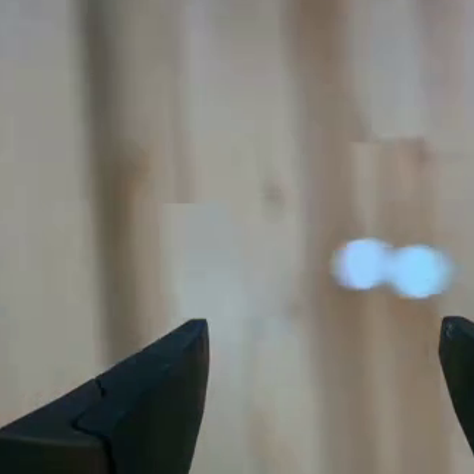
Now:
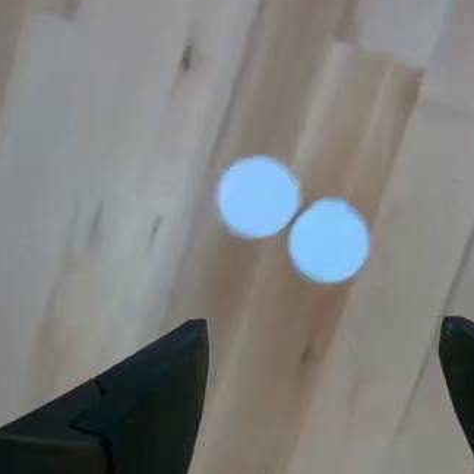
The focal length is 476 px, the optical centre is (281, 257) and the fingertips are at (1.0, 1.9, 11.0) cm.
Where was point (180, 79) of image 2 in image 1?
[271, 209]
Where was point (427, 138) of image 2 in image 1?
[444, 178]
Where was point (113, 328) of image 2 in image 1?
[291, 397]
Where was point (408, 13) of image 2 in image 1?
[395, 107]
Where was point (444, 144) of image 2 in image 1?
[457, 177]
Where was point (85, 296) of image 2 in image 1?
[266, 382]
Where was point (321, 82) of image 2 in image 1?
[358, 174]
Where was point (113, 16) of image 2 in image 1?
[214, 189]
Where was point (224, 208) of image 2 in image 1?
[347, 285]
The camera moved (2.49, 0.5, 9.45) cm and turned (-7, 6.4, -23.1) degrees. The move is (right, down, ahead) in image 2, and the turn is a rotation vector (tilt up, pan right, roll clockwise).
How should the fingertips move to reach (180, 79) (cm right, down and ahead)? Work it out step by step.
In image 1: (271, 209)
Lens distortion: small
With the camera's turn undone = (271, 209) rotated by (7, -6.4, 23.1) degrees = (250, 139)
Shift in x = 250 - 180 = 70 px
Pixels from centre = 250 - 281 = -31 px
Depth = (focal length * move right - pixels from centre * move ahead) / shift = (476 * 2.49 - (-31) * 9.45) / 70 = (1185.24 - (-292.95)) / 70 = 1478.19 / 70 = 21.1 cm
Right of the camera = (x - centre x) * depth / focal length = (180 - 281) * 21.1 / 476 = -4.5 cm
Down from the camera = (y - centre y) * depth / focal length = (79 - 257) * 21.1 / 476 = -7.9 cm
From the fingertips = (right, down, depth) - fingertips = (-4.5, -7.9, 21.1) - (1.0, 1.9, 11.0) = (-5.5, -9.8, 10.1) cm
Between the fingers? no
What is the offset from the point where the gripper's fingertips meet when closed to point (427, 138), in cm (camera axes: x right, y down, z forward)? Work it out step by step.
In image 1: (444, 178)
Lens distortion: small
With the camera's turn undone = (444, 178) rotated by (7, -6.4, 23.1) degrees = (419, 182)
Shift in y = 182 - 138 = 44 px
Pixels from centre = 182 - 257 = -75 px
Depth = (focal length * move down - pixels from centre * move ahead) / shift = (476 * 0.5 - (-75) * 9.45) / 44 = (238 - (-708.75)) / 44 = 946.75 / 44 = 21.5 cm
Right of the camera = (x - centre x) * depth / focal length = (427 - 281) * 21.5 / 476 = 6.6 cm
Down from the camera = (y - centre y) * depth / focal length = (138 - 257) * 21.5 / 476 = -5.4 cm
From the fingertips = (right, down, depth) - fingertips = (6.6, -5.4, 21.5) - (1.0, 1.9, 11.0) = (5.6, -7.3, 10.5) cm
Between the fingers? no
